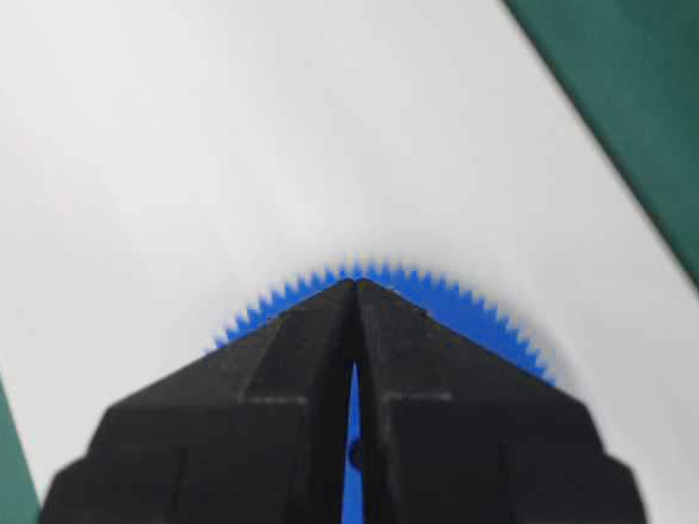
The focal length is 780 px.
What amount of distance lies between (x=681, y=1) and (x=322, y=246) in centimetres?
17.3

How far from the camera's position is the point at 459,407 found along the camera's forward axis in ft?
0.265

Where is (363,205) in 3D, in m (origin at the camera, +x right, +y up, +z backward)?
(0.005, 0.021, -0.294)

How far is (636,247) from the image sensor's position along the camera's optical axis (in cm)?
27.8

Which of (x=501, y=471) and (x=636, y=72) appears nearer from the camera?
(x=501, y=471)

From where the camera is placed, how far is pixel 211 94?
0.316 meters

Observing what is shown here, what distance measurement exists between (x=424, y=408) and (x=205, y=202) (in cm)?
23.2

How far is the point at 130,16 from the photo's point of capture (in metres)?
0.334

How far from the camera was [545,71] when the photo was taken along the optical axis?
30.7cm

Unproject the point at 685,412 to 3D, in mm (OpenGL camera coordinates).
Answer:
(111, -50, -256)

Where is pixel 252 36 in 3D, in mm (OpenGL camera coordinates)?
(-40, 92, -323)

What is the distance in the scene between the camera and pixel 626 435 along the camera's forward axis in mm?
255

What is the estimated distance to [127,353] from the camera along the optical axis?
0.282 m

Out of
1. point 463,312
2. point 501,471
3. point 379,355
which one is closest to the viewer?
point 501,471

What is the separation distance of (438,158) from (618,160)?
67mm

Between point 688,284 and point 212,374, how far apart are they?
225 millimetres

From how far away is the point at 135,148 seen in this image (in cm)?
31.1

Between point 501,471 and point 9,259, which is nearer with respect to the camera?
point 501,471

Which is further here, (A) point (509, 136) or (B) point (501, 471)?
(A) point (509, 136)

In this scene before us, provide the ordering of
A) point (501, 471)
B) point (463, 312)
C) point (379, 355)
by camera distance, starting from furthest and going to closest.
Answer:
point (463, 312), point (379, 355), point (501, 471)

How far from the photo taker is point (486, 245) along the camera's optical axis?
0.283 metres

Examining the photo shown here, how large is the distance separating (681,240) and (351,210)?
0.392 feet

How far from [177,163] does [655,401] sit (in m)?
0.195
